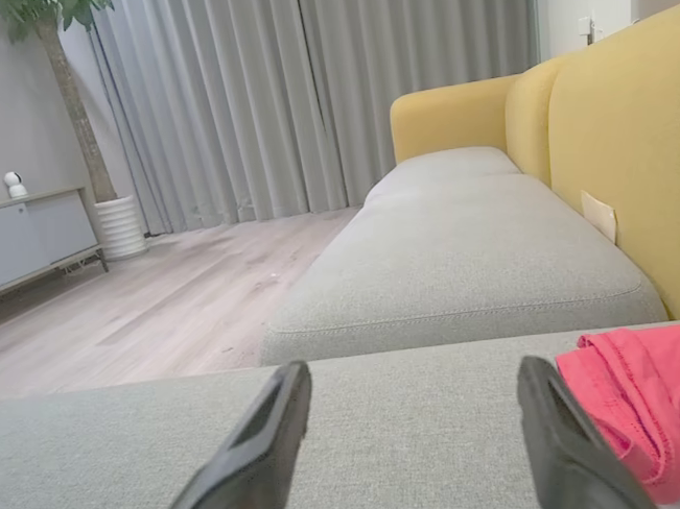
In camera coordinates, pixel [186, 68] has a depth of 13 feet.
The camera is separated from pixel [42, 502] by 1 foot.
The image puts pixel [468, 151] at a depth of 8 feet.
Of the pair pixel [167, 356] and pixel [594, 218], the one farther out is pixel [167, 356].
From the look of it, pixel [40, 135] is 11 feet from the camera.
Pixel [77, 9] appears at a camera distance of 11 feet.
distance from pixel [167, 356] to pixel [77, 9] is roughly 8 feet
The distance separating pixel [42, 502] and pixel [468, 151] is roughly 8 feet.
